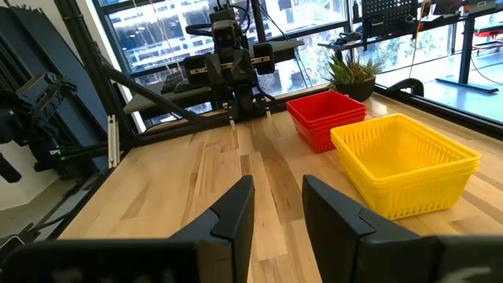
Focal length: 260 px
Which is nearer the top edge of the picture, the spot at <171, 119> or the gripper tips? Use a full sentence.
The spot at <171, 119> is closer to the top edge than the gripper tips.
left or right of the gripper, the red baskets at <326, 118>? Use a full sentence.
With the gripper as reference, the red baskets at <326, 118> sit to the right.
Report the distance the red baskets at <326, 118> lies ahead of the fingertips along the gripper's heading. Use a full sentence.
To be level with the red baskets at <326, 118>, the gripper must still advance 34cm.
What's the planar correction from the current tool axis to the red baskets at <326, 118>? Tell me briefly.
Move 11cm to the right and 6cm down.
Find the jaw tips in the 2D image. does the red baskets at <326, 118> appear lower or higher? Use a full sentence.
The red baskets at <326, 118> is higher in the 2D image.
